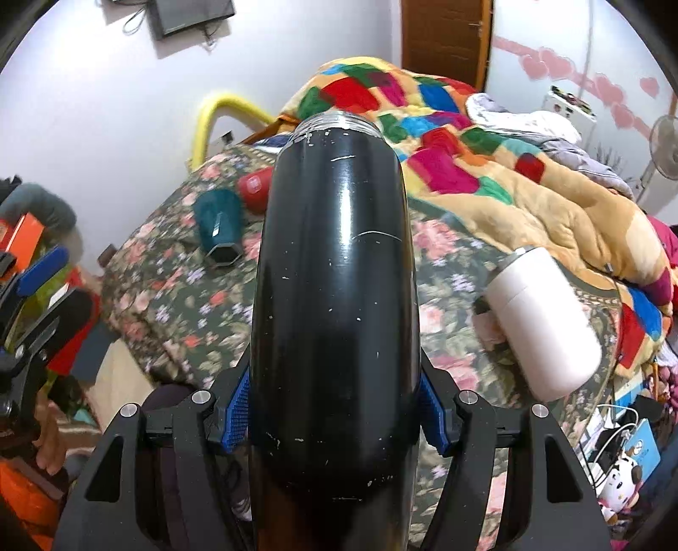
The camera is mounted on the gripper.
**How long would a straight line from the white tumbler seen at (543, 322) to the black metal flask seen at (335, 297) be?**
Best guess: 7.8 in.

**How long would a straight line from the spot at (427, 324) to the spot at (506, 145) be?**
Best guess: 23.4 in.

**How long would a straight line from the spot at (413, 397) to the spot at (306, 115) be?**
Best guess: 30.7 in.

